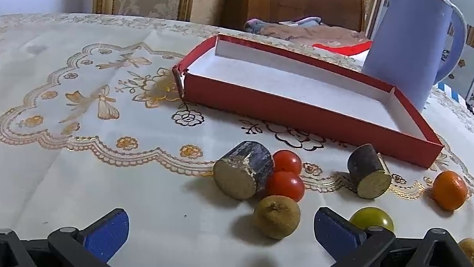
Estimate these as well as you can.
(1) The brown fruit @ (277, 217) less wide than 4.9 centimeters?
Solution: yes
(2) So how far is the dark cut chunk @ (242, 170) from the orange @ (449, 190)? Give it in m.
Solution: 0.225 meters
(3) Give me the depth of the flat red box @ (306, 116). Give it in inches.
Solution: 11.4 inches
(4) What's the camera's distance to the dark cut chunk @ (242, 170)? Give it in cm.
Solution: 18.8 centimeters
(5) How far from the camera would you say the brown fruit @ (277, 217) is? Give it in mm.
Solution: 170 millimeters
